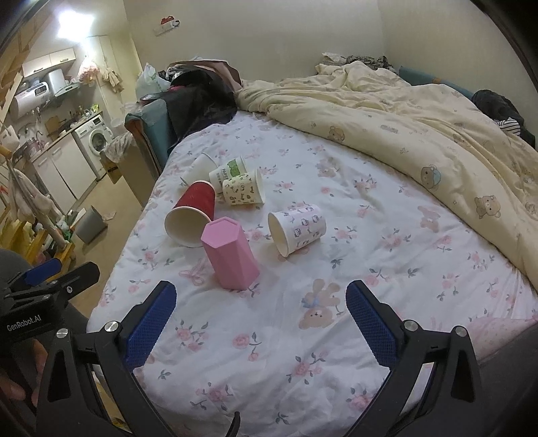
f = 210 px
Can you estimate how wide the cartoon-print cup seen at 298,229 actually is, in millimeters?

59 millimeters

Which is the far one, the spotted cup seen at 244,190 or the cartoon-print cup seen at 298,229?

the spotted cup

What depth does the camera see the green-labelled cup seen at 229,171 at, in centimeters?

43.2 centimeters

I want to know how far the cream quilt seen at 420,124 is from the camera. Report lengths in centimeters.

44.8 centimeters

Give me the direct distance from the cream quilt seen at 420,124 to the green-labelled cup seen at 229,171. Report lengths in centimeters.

60.4 centimeters

